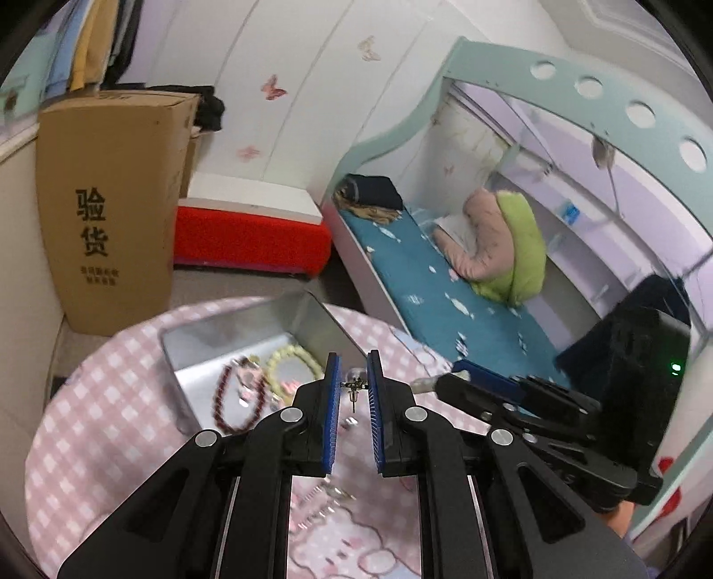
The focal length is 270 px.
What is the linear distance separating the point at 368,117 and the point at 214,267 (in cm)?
112.4

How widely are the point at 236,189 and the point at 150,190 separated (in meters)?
0.65

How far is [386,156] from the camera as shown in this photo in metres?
1.46

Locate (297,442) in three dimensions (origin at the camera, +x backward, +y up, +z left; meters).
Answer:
(-0.073, -0.043, 0.016)

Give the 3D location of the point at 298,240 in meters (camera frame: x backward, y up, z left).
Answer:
(-1.263, 0.266, 0.252)

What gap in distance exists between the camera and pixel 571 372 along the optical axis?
1.16 meters

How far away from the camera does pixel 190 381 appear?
0.20 metres

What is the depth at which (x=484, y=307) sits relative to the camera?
1299 mm

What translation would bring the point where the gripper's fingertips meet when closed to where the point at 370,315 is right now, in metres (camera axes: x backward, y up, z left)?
(-0.977, -0.039, -0.073)

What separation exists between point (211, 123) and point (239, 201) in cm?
37.9

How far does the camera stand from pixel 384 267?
1.12 m

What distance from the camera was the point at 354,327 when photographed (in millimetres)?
347

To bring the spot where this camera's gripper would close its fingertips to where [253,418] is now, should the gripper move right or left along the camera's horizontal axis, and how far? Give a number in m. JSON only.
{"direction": "left", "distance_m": 0.082}

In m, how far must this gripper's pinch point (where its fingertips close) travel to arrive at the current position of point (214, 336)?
0.13

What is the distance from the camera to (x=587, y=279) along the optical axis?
1218 millimetres

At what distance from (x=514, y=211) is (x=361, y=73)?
3.633ft

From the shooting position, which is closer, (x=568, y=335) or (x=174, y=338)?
(x=174, y=338)

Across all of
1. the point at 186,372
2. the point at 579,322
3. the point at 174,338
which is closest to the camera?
the point at 174,338

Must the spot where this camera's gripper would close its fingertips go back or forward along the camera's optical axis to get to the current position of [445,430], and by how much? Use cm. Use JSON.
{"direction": "back", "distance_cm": 6.1}

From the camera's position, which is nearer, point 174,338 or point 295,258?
point 174,338

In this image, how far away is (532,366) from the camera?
1097 mm

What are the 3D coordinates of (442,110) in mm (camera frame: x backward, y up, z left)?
(-1315, 1118, -543)

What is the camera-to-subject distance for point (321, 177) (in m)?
1.44

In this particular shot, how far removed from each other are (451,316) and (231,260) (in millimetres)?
1008

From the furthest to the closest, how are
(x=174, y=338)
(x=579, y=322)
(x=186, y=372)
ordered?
(x=579, y=322) > (x=186, y=372) > (x=174, y=338)

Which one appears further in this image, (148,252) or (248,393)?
(148,252)

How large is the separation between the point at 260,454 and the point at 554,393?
19.5cm
